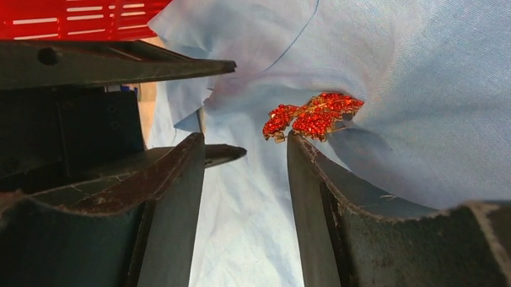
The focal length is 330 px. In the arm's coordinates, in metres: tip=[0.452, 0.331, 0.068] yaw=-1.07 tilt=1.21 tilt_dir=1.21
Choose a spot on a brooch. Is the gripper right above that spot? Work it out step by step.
Brooch: at (314, 116)
Spot straight below the gripper: (267, 137)
Offset right in the image ~ 0.019 m
Offset up in the image ~ 0.011 m
Image right, in the arm's axes = (cos(yaw), sin(yaw)) = (cos(-1.07), sin(-1.07)) = (0.480, -0.877)
Image up, in the arm's axes = (-sin(yaw), cos(yaw)) = (0.877, 0.480)
Move = offset right * image right + offset up * image up = 0.019 * (0.480, -0.877) + 0.011 * (0.877, 0.480) = (0.019, -0.011) m
New position = tip + move = (0.452, 0.331) + (0.019, -0.011) = (0.471, 0.320) m
Distance to move = sqrt(0.019**2 + (-0.011)**2) = 0.022 m
Lined up (within 0.02 m)? 0.022 >= 0.02, so no
